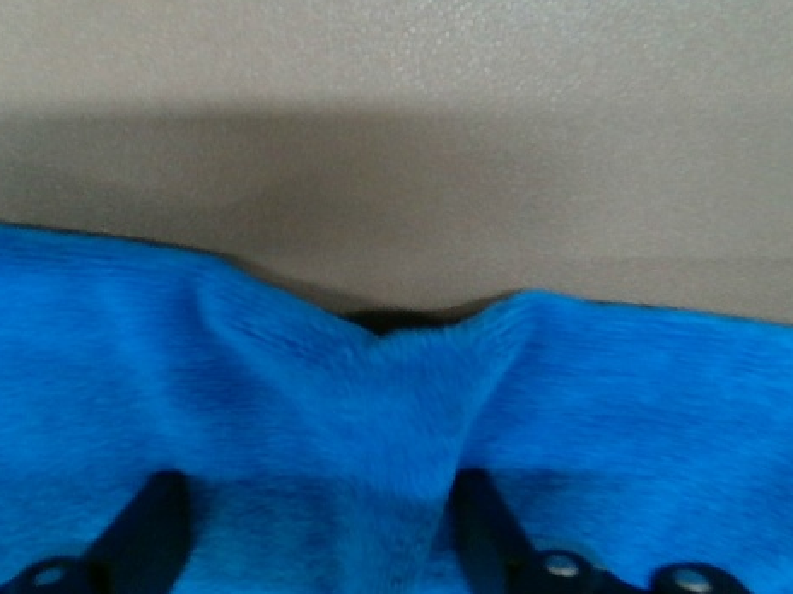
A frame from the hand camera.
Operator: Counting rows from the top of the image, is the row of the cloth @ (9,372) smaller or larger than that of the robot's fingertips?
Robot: smaller
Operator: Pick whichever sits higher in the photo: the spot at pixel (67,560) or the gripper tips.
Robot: the gripper tips
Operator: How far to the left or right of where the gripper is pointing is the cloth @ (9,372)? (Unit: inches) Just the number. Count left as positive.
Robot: 2.5
